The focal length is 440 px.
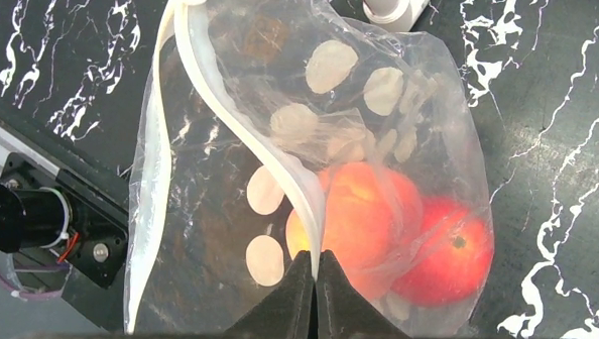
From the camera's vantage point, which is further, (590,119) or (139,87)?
(139,87)

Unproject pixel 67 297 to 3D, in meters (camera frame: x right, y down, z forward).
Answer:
(-0.259, 0.143, 0.488)

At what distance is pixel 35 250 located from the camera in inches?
19.89

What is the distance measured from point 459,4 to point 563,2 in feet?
0.244

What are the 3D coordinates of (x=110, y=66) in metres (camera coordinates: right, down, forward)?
(-0.200, -0.109, 0.481)

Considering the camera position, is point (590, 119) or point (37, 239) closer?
point (590, 119)

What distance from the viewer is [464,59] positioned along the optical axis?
1.135ft

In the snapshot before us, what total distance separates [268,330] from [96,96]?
47.2cm

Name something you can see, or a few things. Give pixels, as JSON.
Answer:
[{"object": "peach", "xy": [364, 216]}, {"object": "zip-top bag", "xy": [215, 147]}]

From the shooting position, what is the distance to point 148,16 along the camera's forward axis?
0.465 metres

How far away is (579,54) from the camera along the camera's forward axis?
1.034 feet

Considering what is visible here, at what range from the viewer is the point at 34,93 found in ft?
1.713

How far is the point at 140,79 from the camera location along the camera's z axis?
465mm

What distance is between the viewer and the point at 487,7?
0.342m

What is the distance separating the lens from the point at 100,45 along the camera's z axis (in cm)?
48.8

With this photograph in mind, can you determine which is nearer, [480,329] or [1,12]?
[480,329]

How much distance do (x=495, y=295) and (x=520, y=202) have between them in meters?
0.074

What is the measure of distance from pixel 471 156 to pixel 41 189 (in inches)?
16.78
